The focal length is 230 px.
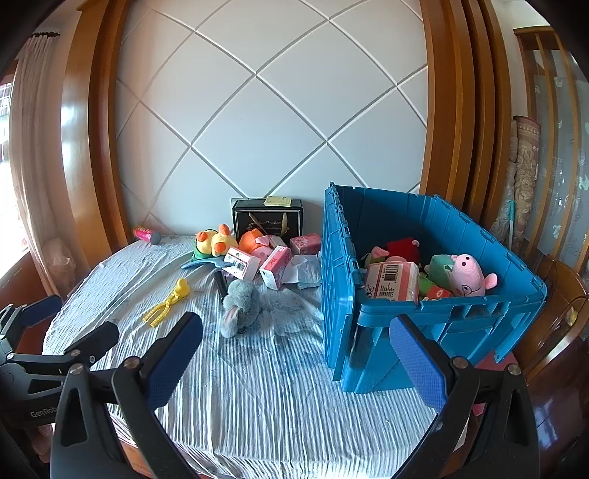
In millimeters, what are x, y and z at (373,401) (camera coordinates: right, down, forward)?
(160, 306, 349)

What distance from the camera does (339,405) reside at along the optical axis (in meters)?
0.35

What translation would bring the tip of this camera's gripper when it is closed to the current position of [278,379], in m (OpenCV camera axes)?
(-0.031, 0.240, 0.283)

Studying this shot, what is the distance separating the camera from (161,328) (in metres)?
0.52

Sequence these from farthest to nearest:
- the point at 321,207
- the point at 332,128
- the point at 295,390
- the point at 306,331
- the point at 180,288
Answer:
1. the point at 321,207
2. the point at 332,128
3. the point at 180,288
4. the point at 306,331
5. the point at 295,390

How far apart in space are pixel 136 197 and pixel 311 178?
3.264 feet

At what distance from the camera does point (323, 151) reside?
81.8cm

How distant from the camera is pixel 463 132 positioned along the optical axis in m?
0.54

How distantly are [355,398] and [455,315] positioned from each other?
0.899 feet

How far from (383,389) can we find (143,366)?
0.45 m

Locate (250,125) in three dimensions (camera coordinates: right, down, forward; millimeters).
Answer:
(-173, -503, 828)

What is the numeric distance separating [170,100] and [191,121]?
18.1 cm

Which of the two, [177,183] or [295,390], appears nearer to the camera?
[295,390]

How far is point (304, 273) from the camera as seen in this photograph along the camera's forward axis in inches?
26.88

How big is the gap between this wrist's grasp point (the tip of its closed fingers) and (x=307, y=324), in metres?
0.46

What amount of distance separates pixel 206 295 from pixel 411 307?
59.4 centimetres

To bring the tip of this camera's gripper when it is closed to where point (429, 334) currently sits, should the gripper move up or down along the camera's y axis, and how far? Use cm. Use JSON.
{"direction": "down", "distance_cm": 7.4}

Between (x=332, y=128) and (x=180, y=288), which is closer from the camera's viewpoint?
(x=180, y=288)

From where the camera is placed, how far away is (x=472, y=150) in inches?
22.23

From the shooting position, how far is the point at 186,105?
0.81 metres

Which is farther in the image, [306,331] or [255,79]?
[255,79]

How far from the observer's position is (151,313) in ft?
1.82

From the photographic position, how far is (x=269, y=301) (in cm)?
63.3

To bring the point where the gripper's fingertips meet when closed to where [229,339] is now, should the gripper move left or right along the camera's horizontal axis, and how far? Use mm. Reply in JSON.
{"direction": "left", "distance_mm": 154}

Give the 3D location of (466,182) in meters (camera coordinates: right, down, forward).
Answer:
(0.639, -0.237, 0.620)

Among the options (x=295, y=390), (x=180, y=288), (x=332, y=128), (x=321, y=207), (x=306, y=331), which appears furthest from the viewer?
(x=321, y=207)

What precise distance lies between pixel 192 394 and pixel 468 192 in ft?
3.47
